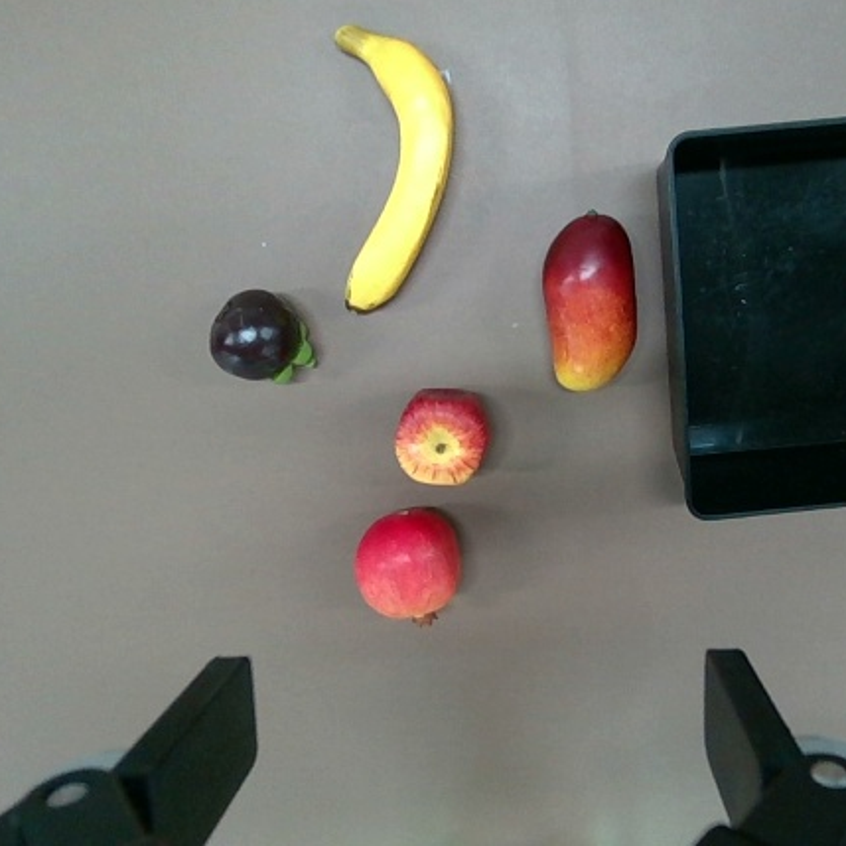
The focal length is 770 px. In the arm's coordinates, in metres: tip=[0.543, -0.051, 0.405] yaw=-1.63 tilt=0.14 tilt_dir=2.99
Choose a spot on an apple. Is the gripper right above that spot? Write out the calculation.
Apple: pixel (442, 438)
Spot straight below the gripper: (525, 340)
Offset right in the picture ≈ -0.056 m
Offset up in the picture ≈ -0.055 m
Picture right, in the arm's axes = (cos(yaw), sin(yaw)) = (cos(-1.63), sin(-1.63)) = (-0.059, -0.998)
Picture up, in the arm's axes = (-sin(yaw), cos(yaw)) = (0.998, -0.059)
Move = offset right · picture right + offset up · picture up = -0.056 · (-0.059, -0.998) + (-0.055) · (0.998, -0.059) = (-0.052, 0.059) m
Target = tip + move = (0.543, -0.051) + (-0.052, 0.059) = (0.491, 0.008) m
Distance to move = √((-0.052)² + 0.059²) = 0.079 m
Lined up (within 0.02 m)? 0.079 ≥ 0.02, so no
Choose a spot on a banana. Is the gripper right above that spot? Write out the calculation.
Banana: pixel (403, 162)
Spot straight below the gripper: (525, 340)
Offset right in the picture ≈ -0.076 m
Offset up in the picture ≈ 0.127 m
Picture right, in the arm's axes = (cos(yaw), sin(yaw)) = (cos(-1.63), sin(-1.63)) = (-0.059, -0.998)
Picture up, in the arm's axes = (-sin(yaw), cos(yaw)) = (0.998, -0.059)
Move = offset right · picture right + offset up · picture up = -0.076 · (-0.059, -0.998) + 0.127 · (0.998, -0.059) = (0.131, 0.068) m
Target = tip + move = (0.543, -0.051) + (0.131, 0.068) = (0.674, 0.017) m
Distance to move = √(0.131² + 0.068²) = 0.148 m
Lined up (within 0.02 m)? 0.148 ≥ 0.02, so no
